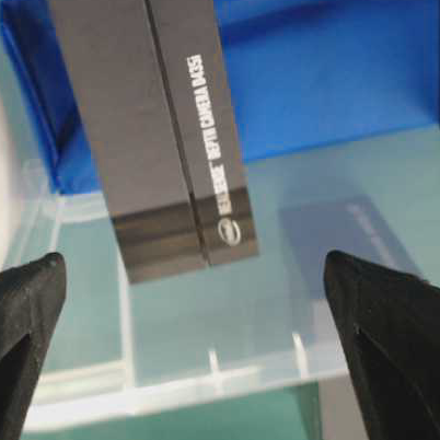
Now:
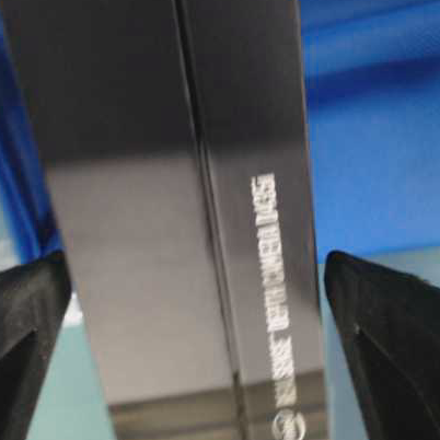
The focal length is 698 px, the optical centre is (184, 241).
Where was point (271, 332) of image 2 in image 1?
[210, 160]
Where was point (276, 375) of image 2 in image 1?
[216, 191]
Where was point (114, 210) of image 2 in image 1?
[109, 81]
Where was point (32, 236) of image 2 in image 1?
[52, 147]
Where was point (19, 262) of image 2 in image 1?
[43, 164]
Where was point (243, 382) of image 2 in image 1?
[196, 198]
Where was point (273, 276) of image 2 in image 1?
[206, 121]
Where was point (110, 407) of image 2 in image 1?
[113, 219]
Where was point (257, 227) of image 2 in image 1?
[194, 87]
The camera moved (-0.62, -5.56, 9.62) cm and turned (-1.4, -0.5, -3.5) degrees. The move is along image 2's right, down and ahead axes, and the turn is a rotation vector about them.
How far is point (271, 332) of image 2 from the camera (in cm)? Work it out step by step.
Same point in image 1: (210, 160)
Lens distortion: small
Corrected for the turn = (210, 160) rotated by (1.4, 0.5, 3.5) degrees = (222, 145)
Parallax in y = 145 - 332 = -187 px
Pixels from centre = 145 - 241 = -96 px
Depth = (focal length · move down - pixels from centre · move ahead) / parallax = (698 · (-5.56) - (-96) · 9.62) / (-187) = (-3880.88 - (-923.52)) / (-187) = -2957.36 / (-187) = 15.8 cm
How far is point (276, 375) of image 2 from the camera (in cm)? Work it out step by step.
Same point in image 1: (216, 191)
Lens distortion: small
Corrected for the turn = (216, 191) rotated by (1.4, 0.5, 3.5) degrees = (226, 176)
Parallax in y = 176 - 375 = -199 px
Pixels from centre = 176 - 241 = -65 px
Depth = (focal length · move down - pixels from centre · move ahead) / parallax = (698 · (-5.56) - (-65) · 9.62) / (-199) = (-3880.88 - (-625.3)) / (-199) = -3255.58 / (-199) = 16.4 cm
